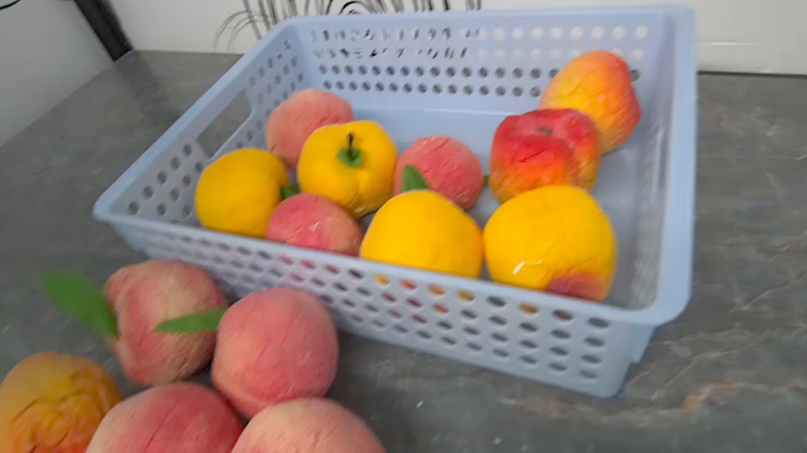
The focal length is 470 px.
**What does the basket @ (x=427, y=74) measure across? (Unit: m) Reply in plain English.**
The basket @ (x=427, y=74): about 0.345 m.

**Farther one, the basket @ (x=427, y=74) or the pink-red peach @ (x=163, y=441)? Reply in plain English.**
The basket lies farther out.

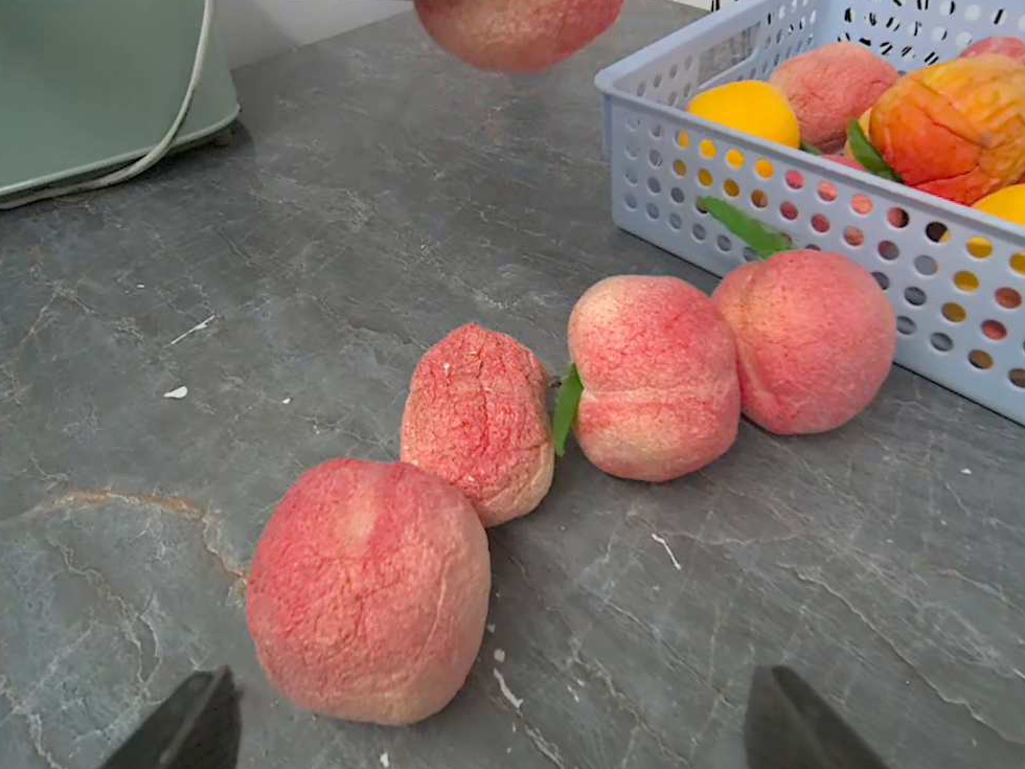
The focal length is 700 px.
**What does the peach @ (x=369, y=577) measure across? (Unit: m) Reply in plain English.**
The peach @ (x=369, y=577): about 0.068 m.

**Farther one, the peach @ (x=369, y=577) or the green leaf @ (x=746, y=228)? Reply in plain English.**
The green leaf lies farther out.

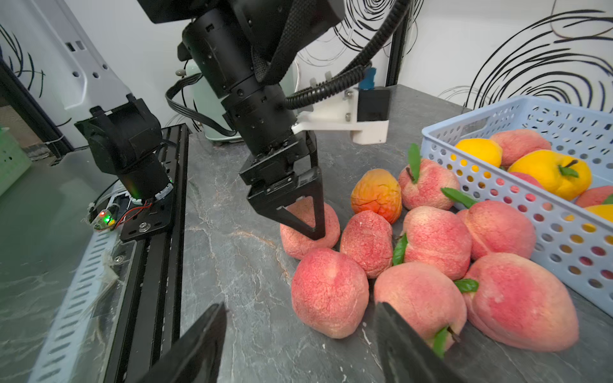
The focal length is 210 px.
**What does the pink-red peach @ (x=329, y=282) measure across? (Unit: m) Reply in plain English.**
The pink-red peach @ (x=329, y=282): about 0.067 m.

**Farther one, the pink-red peach @ (x=329, y=282) or the basket @ (x=541, y=116)? Reply in plain English.**
The basket lies farther out.

